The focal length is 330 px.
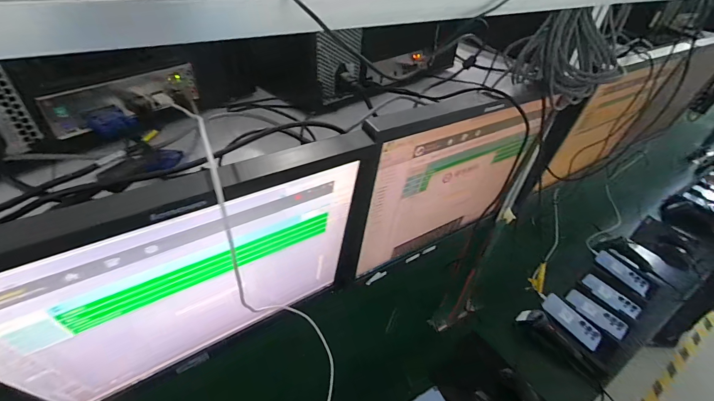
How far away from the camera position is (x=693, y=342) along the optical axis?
4.376 feet

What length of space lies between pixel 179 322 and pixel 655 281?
1.251 metres

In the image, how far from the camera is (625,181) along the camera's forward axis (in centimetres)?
109.0

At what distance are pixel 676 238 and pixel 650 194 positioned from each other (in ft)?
0.553

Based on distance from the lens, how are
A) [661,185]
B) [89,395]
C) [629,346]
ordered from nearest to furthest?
[89,395] → [629,346] → [661,185]

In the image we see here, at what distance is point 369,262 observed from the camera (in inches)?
20.61

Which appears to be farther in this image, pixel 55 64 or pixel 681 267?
pixel 681 267

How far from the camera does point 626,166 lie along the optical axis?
3.483ft

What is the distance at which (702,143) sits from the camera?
1490 millimetres

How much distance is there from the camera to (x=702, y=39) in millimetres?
846

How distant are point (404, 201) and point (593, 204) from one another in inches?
40.41

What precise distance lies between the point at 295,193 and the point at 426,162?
0.613 feet

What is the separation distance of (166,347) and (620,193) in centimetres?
132.2

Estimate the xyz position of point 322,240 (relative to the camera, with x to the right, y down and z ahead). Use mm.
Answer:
(-44, 51, 416)

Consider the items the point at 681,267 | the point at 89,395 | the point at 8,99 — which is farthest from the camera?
the point at 681,267

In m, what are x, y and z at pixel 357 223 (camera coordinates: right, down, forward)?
(0.000, 0.030, 0.428)

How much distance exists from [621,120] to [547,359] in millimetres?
603

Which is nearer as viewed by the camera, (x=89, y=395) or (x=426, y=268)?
(x=89, y=395)

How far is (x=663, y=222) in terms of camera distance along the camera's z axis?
3.866 ft

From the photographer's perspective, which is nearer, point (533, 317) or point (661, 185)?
point (533, 317)

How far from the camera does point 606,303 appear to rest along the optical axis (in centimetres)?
94.4

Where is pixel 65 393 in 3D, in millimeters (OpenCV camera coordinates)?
(-302, 201, 342)

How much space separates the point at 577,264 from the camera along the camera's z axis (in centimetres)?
104.7
